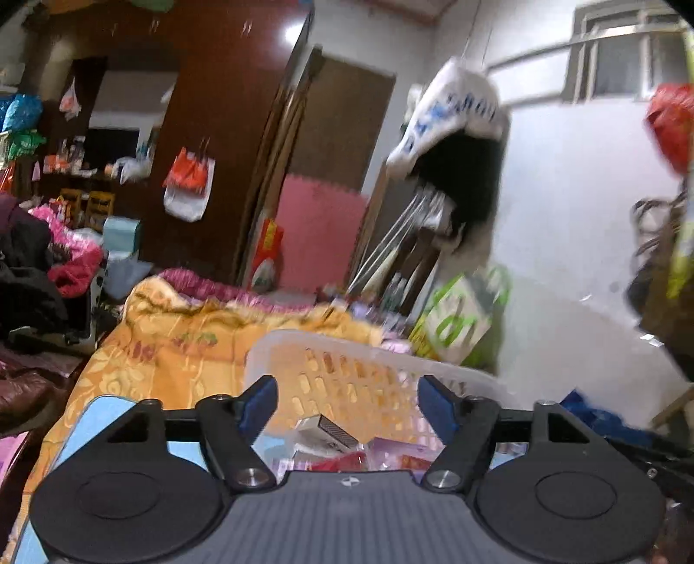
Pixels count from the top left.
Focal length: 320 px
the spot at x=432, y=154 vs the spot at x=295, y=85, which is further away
The spot at x=295, y=85.

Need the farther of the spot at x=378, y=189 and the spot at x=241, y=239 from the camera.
The spot at x=378, y=189.

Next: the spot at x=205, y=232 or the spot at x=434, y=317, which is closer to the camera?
The spot at x=434, y=317.

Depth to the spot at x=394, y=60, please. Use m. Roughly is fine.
2.2 meters.

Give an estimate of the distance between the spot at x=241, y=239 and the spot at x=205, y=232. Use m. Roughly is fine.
0.3 meters.

